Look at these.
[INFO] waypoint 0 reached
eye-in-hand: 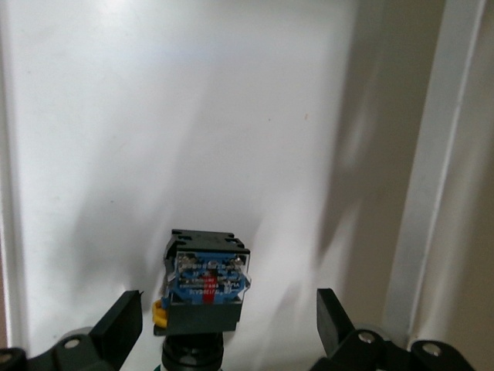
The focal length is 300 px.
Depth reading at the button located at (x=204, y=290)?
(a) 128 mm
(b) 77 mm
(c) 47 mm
(a) 128 mm
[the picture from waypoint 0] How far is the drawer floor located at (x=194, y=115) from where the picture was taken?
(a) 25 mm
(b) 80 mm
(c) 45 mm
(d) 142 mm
(d) 142 mm
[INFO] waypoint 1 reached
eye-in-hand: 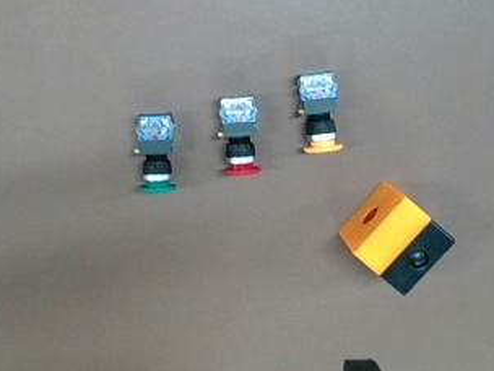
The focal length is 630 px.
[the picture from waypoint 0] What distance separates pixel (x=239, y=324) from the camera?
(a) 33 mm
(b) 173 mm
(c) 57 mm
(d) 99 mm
(b) 173 mm
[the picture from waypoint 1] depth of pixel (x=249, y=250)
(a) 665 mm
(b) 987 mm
(a) 665 mm
